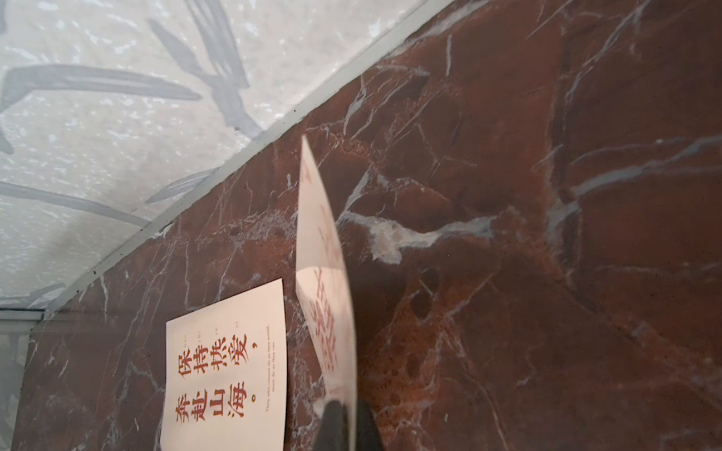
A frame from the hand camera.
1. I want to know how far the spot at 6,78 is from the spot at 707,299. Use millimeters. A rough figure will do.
Roughly 374 mm
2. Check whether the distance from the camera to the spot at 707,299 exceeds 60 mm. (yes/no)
Yes
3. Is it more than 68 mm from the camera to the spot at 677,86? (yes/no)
Yes
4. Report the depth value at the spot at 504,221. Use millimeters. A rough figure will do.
Roughly 160 mm
